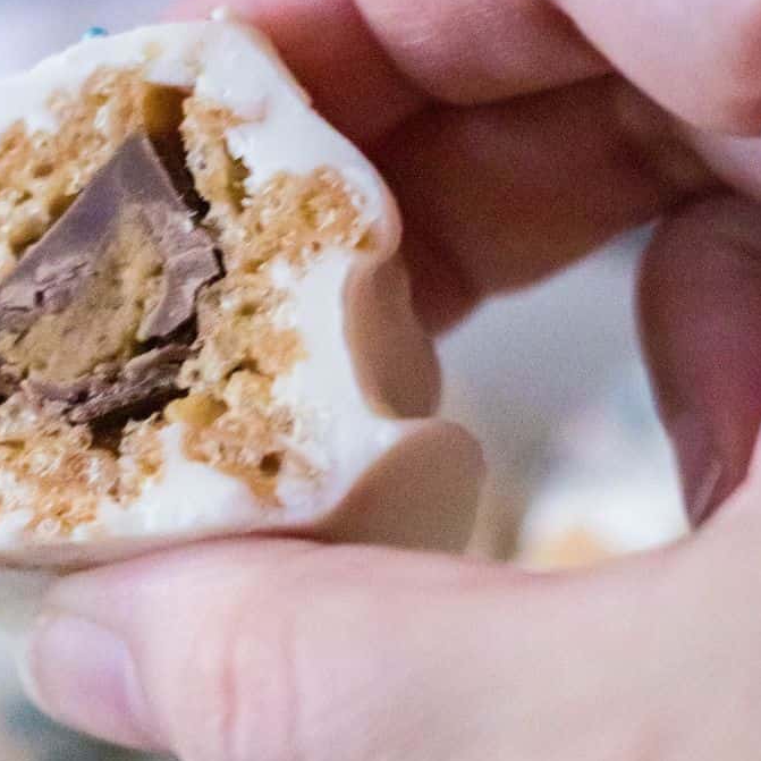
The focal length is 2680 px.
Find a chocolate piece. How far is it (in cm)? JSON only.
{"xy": [95, 297], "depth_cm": 21.3}
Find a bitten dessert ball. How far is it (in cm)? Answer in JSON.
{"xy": [92, 340], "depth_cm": 21.3}
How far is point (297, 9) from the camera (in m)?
0.243
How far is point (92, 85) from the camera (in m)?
0.217
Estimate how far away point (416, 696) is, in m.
0.191
